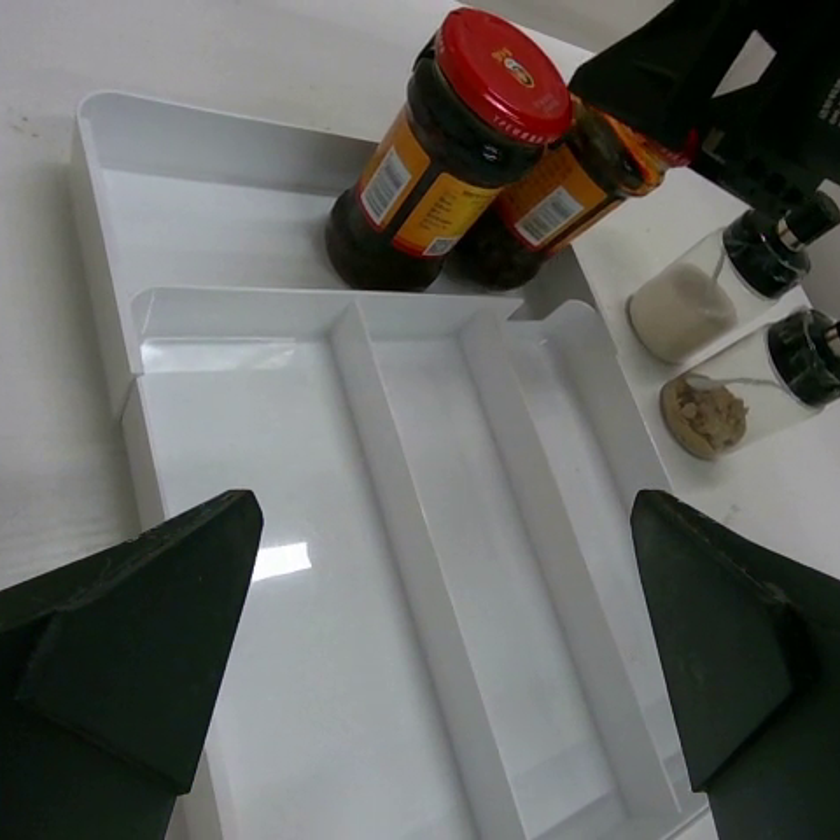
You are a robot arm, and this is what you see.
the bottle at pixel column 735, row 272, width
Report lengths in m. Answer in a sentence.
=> The width of the bottle at pixel column 735, row 272 is 0.06 metres.
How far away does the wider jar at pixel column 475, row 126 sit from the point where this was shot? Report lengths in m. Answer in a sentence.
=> The distance from the camera to the wider jar at pixel column 475, row 126 is 0.27 metres.
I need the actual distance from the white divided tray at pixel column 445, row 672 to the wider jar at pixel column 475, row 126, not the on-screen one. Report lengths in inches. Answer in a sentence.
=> The white divided tray at pixel column 445, row 672 and the wider jar at pixel column 475, row 126 sit about 9 inches from each other.
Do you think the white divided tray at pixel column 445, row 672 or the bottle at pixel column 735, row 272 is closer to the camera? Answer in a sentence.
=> Between the white divided tray at pixel column 445, row 672 and the bottle at pixel column 735, row 272, the one more in the foreground is the white divided tray.
